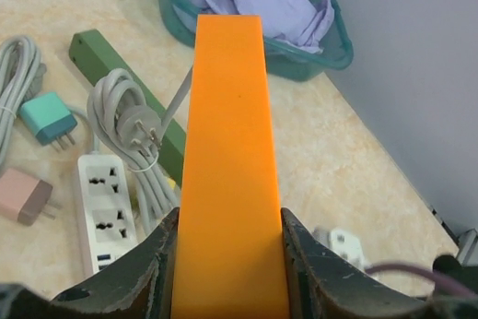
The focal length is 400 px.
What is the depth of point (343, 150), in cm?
70.4
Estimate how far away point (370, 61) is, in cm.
79.8
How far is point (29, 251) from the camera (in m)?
0.379
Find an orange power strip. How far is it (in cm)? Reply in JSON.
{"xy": [230, 119], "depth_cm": 14.0}
